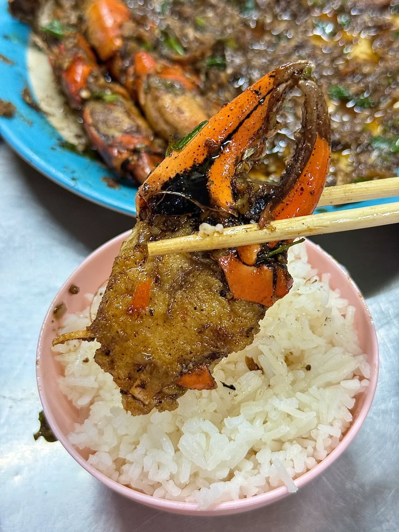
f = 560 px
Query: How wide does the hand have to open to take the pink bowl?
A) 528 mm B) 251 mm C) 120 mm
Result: C)
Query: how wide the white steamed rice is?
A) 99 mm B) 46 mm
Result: A)
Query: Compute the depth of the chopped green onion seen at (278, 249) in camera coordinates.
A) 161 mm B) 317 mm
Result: A)
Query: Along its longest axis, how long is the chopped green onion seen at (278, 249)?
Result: 14 mm.
